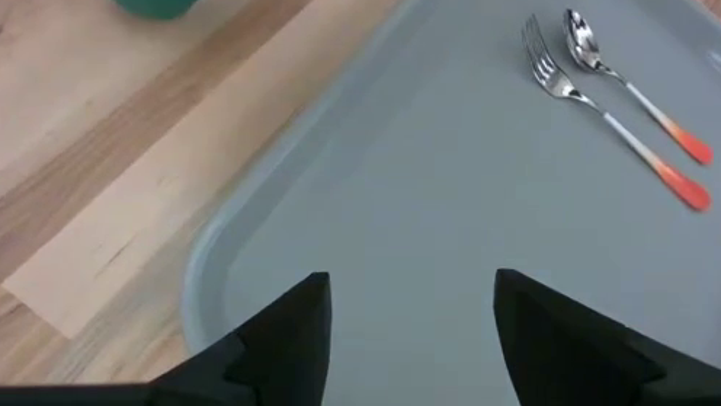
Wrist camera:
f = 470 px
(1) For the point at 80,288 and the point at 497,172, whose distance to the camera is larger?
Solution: The point at 497,172.
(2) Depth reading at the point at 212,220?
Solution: 250 mm.
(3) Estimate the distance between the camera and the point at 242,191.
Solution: 259 mm.
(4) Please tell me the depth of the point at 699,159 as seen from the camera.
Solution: 377 mm.
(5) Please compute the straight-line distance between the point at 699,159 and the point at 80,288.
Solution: 451 mm.
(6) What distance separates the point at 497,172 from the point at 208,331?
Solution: 212 mm.
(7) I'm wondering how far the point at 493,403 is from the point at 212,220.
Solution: 200 mm.
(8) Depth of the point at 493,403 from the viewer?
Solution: 286 mm.
